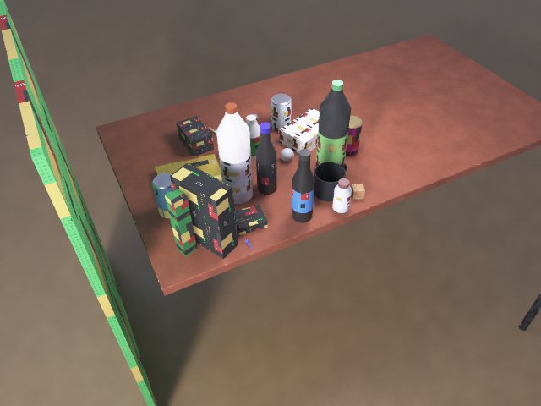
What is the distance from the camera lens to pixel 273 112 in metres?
1.619

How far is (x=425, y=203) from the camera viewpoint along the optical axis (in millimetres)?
2372

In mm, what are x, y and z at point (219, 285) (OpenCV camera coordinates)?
(-215, 347, 2048)

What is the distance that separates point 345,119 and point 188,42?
100.25 inches

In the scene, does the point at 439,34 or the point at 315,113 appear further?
the point at 439,34

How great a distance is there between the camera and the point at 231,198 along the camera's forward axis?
1185 mm

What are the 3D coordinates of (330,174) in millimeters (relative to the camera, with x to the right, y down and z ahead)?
(181, -86, 1476)

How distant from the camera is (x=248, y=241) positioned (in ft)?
4.342

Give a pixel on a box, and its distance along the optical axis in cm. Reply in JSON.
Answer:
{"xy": [250, 220], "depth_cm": 134.8}

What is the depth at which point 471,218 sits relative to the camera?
2.296 meters

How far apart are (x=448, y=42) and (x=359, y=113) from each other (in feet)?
7.168

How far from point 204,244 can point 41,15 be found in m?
3.521

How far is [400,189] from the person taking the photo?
57.69 inches

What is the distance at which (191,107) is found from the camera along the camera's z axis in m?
1.790

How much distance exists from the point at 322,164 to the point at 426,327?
87.5 centimetres

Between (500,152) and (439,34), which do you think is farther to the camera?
(439,34)

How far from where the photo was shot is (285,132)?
5.200ft

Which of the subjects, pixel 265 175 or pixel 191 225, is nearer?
pixel 191 225
